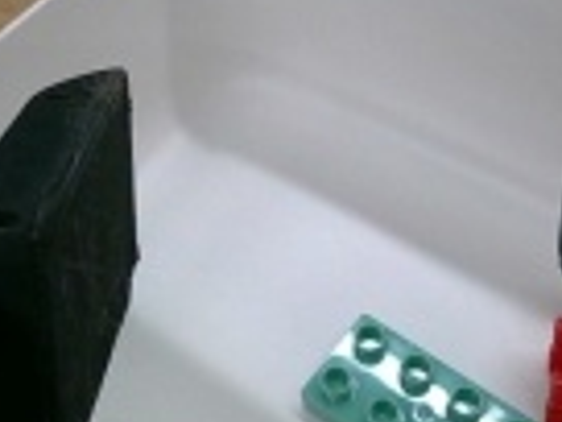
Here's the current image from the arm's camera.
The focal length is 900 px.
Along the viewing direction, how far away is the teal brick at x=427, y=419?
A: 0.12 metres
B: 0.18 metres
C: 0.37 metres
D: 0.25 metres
D
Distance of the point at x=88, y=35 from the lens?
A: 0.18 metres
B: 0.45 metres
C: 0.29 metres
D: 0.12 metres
C
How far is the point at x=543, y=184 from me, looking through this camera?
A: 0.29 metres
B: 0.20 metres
A
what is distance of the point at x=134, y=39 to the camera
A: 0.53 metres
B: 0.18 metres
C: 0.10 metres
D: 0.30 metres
D
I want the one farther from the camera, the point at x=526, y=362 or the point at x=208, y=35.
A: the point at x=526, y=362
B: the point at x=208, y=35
B
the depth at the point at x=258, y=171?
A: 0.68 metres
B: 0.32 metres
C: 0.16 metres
B
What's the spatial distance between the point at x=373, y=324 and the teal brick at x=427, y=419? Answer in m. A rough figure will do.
0.03 metres
